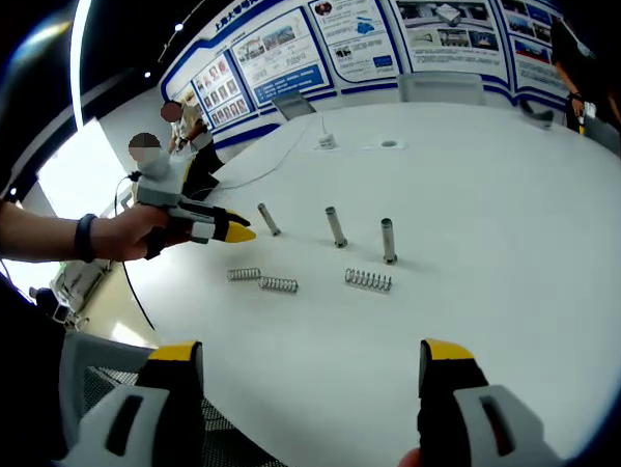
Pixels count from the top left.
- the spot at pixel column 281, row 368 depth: 7 in
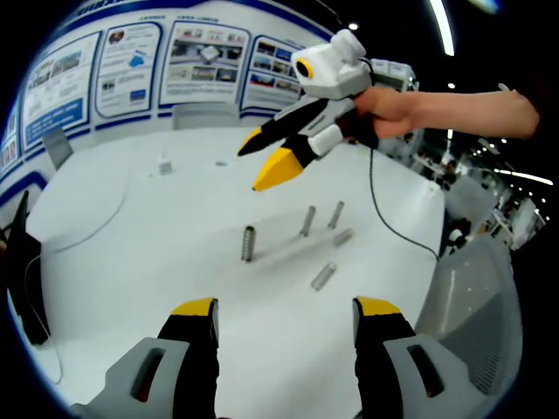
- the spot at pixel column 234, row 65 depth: 63 in
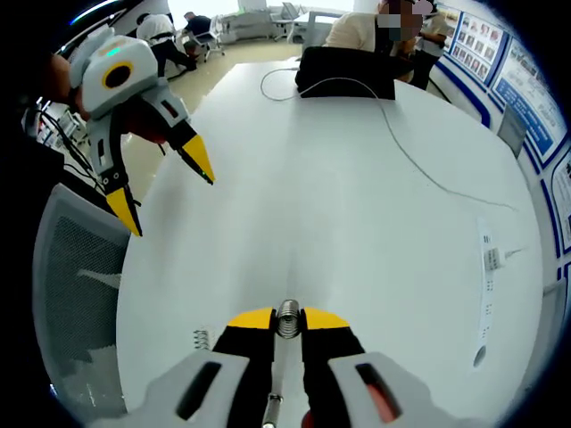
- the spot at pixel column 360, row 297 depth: 7 in
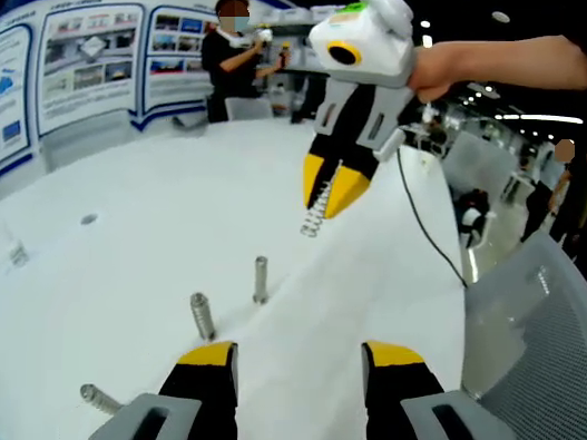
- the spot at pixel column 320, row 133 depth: 8 in
